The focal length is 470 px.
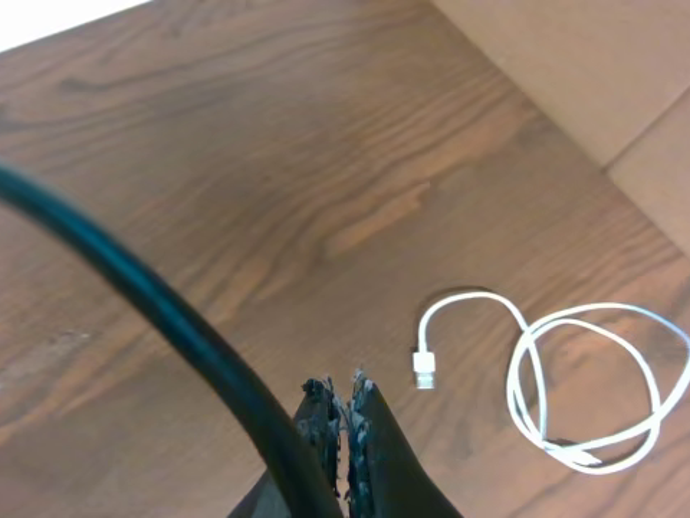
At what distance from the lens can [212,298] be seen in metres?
0.36

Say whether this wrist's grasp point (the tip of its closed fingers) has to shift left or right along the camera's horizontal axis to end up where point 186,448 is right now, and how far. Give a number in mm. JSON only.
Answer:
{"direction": "left", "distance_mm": 106}

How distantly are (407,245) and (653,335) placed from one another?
21.4 cm

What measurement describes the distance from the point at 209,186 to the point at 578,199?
0.34 m

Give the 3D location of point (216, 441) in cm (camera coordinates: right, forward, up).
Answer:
(-8.9, 32.0, -12.6)

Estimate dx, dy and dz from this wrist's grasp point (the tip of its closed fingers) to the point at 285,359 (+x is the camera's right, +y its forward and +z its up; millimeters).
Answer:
(-42, 253, -40)

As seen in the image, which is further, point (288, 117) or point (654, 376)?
point (288, 117)

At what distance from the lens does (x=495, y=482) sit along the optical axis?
328 mm

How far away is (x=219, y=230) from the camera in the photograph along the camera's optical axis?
38.4 cm

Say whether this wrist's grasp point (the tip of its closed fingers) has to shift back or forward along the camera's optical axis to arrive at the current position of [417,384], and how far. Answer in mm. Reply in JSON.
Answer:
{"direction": "forward", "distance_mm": 253}

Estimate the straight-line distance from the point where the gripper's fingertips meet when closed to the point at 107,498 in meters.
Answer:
0.28

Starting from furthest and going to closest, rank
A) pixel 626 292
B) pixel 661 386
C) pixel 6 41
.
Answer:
pixel 6 41 → pixel 626 292 → pixel 661 386

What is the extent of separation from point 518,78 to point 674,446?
1.174 ft

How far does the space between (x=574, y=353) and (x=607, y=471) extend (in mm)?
86

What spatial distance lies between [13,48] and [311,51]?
29.0cm

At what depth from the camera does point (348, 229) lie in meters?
0.40

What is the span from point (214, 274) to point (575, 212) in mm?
324

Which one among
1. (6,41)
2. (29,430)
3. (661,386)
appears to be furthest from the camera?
(6,41)

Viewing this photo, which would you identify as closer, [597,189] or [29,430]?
[29,430]

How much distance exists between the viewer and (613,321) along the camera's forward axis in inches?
15.24

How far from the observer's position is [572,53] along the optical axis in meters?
0.42

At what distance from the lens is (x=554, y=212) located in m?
0.42

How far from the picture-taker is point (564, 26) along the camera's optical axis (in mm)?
415

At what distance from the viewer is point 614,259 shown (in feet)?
1.35

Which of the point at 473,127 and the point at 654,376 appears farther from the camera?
the point at 473,127

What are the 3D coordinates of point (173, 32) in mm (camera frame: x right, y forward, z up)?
(-176, 468, 231)

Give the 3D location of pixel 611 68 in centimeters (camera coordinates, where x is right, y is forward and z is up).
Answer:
(22.7, 39.8, 16.2)
